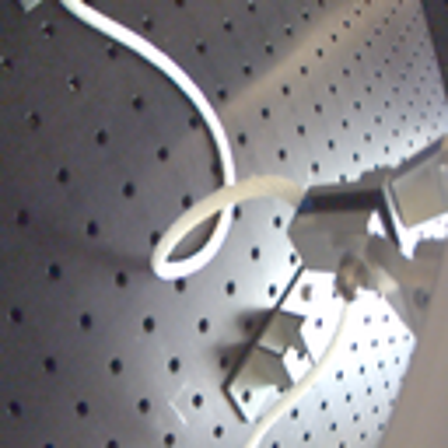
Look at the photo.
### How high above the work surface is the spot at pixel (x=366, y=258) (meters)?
Its height is 0.119 metres.

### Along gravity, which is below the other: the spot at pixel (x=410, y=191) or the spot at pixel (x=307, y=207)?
The spot at pixel (x=307, y=207) is lower.

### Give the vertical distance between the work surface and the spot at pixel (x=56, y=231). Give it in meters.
It's 0.000 metres up.

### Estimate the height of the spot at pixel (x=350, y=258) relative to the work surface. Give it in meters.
Its height is 0.112 metres.

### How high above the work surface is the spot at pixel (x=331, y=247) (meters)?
Its height is 0.102 metres.

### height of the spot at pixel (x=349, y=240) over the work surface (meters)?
Its height is 0.111 metres.

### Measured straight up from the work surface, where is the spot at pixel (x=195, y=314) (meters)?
Its height is 0.000 metres.

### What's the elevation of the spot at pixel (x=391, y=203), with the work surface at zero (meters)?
It's 0.119 metres up.

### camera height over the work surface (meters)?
It's 0.178 metres up.

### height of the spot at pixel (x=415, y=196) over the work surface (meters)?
Its height is 0.127 metres.

